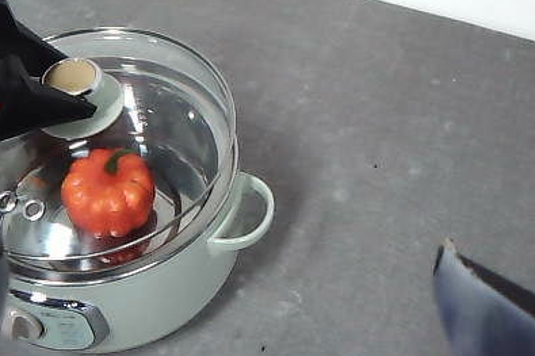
Treated as a south-up map, would the lid lie to the south of the knob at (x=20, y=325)? Yes
If a divider were set up midway between the lid and the knob, which compartment would the knob end up in, from the camera's view: right or left? Left
Viewed upside down, would the knob look lower in the photo than the lid? No
With x set to the lid's center column, would img[:, x:] contain the knob's center? No
